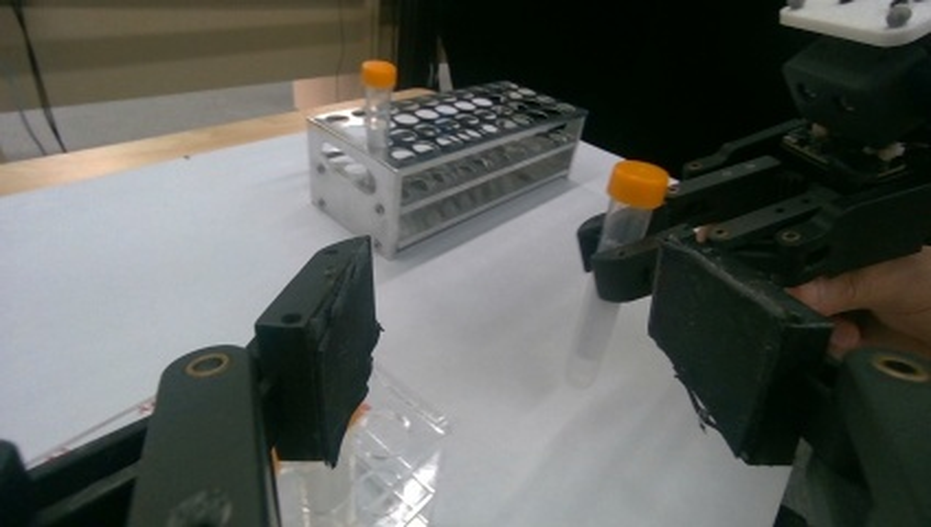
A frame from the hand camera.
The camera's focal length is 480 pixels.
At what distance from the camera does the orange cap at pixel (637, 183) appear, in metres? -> 0.175 m
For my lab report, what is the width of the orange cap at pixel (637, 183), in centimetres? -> 2.0 cm
